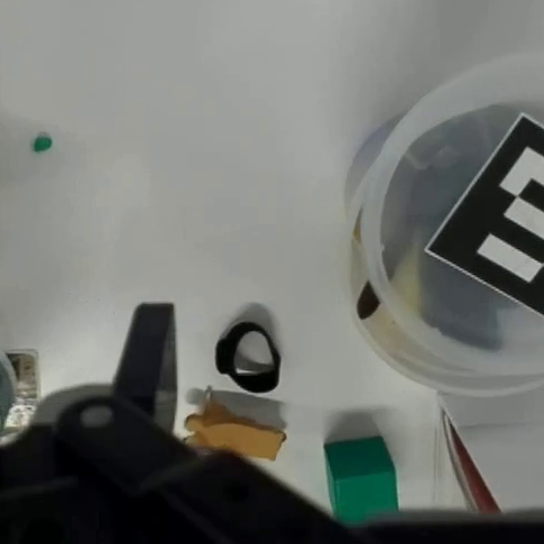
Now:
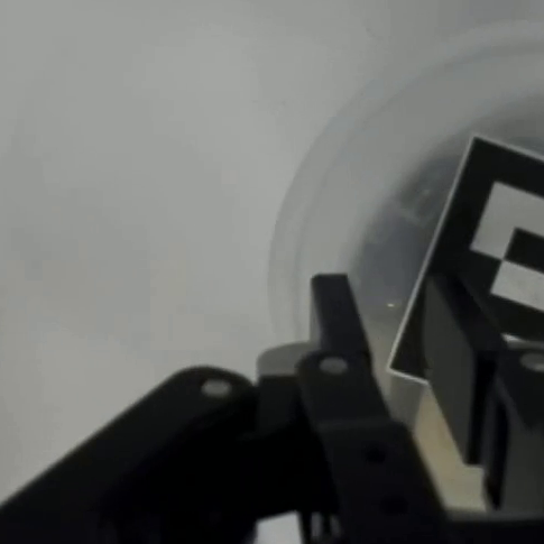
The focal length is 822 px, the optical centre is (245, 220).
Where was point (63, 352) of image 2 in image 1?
[138, 192]
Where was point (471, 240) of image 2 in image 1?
moved
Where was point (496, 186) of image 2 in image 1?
moved
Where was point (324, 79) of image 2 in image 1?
out of view
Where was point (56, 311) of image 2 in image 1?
[134, 161]
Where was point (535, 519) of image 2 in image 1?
on the gripper
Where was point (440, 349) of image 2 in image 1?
on the gripper
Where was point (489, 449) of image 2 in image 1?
on the gripper
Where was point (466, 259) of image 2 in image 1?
moved
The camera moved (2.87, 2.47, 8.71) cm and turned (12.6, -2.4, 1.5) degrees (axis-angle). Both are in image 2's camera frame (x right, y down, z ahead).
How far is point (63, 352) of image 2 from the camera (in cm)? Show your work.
Match in image 1: (138, 192)
Lens distortion: small
Without the rotation = (138, 192) rotated by (-12.6, 2.4, -1.5) degrees = (173, 377)
Shift in x = 173 - 63 = 110 px
Pixels from centre = 173 - 245 = -72 px
Depth = (focal length · move right - pixels from centre · move ahead) / shift = (822 · 2.87 - (-72) · 8.71) / 110 = (2359.14 - (-627.12)) / 110 = 2986.26 / 110 = 27.1 cm
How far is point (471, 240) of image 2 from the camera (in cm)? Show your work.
Match in image 1: it moved, so can't triangulate
Depth ≈ 18.4 cm
